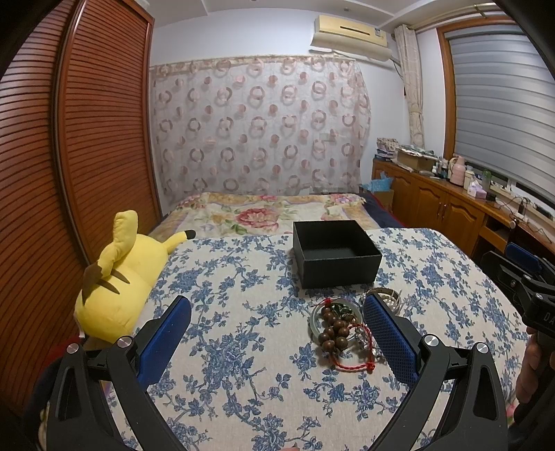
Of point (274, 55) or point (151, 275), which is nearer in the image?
point (151, 275)

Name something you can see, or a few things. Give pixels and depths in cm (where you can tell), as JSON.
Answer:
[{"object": "brown wooden bead bracelet", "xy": [333, 331]}, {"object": "yellow plush toy", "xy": [118, 274], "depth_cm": 47.2}, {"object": "pale bangle", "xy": [317, 312]}, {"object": "red cord", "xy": [354, 364]}]

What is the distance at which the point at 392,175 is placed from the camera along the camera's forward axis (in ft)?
6.148

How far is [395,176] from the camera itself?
1822mm

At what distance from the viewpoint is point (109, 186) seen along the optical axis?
0.723 meters

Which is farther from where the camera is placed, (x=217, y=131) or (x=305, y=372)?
(x=217, y=131)

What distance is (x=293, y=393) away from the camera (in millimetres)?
182

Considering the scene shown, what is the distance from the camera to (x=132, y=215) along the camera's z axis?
54.4 cm

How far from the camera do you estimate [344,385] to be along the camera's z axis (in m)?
0.185

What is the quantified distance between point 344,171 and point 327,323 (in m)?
2.223

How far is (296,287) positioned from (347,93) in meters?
2.287

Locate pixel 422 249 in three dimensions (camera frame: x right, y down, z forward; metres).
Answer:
(0.336, 0.032, 0.413)

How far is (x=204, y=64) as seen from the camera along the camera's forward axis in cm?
154.1

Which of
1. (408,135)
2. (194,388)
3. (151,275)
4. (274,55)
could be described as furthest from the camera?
(408,135)

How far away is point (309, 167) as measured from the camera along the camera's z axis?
2183mm

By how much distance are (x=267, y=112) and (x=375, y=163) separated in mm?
1335

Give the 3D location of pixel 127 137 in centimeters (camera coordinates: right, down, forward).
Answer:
(-78.3, -52.0, 82.8)

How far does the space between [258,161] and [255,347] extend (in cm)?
207.9
